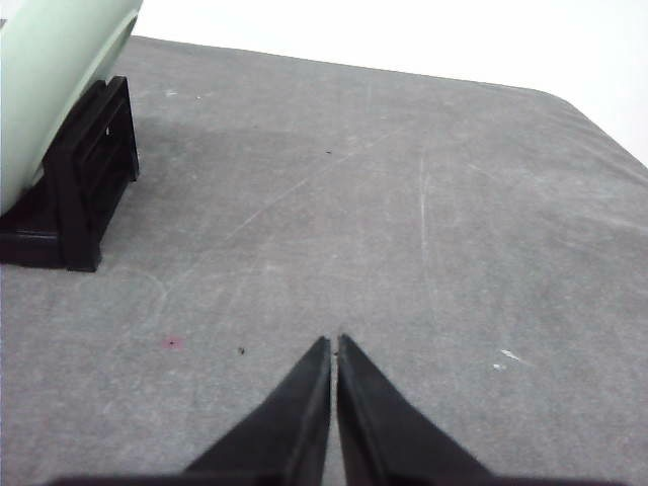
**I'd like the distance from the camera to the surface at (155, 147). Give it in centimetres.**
40.5 cm.

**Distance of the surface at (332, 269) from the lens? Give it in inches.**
12.2 in.

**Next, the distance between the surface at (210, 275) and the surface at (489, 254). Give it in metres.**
0.207 m.

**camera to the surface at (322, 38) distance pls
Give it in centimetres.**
65.8 cm.

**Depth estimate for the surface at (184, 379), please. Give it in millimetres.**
228 mm.

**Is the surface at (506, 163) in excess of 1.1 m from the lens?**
No.

